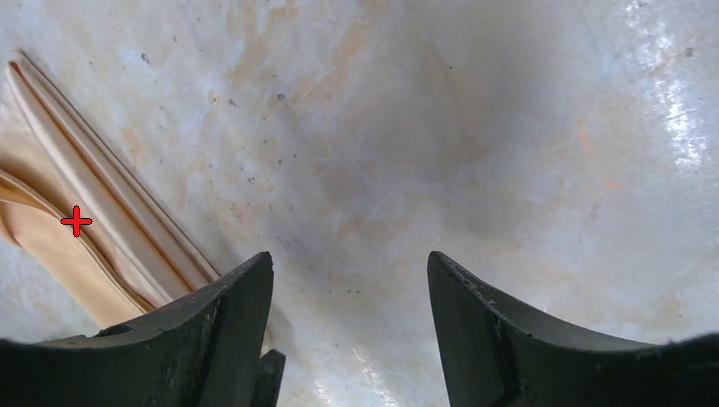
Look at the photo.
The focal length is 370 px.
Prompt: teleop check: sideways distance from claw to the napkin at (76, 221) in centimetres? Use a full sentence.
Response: The left-right offset of the napkin at (76, 221) with respect to the end effector is 22.1 cm left.

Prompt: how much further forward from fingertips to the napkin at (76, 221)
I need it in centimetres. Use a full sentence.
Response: Along the gripper's pointing direction, the napkin at (76, 221) lies ahead of the fingertips by 9.7 cm.

